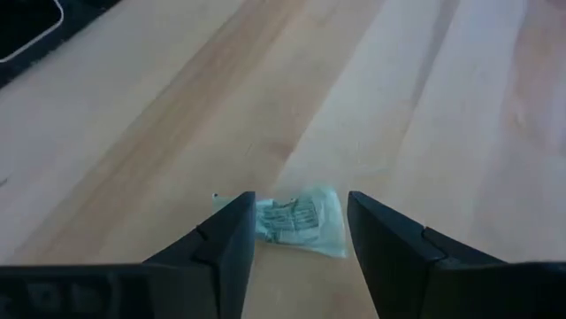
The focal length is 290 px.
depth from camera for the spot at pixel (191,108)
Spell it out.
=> fifteen centimetres
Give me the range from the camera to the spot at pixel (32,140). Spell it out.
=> thirteen centimetres
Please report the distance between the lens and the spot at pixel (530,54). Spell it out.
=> nineteen centimetres
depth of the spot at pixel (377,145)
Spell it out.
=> fifteen centimetres
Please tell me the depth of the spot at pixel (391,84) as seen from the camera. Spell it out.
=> seventeen centimetres
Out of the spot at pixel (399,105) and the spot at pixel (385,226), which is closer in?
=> the spot at pixel (385,226)
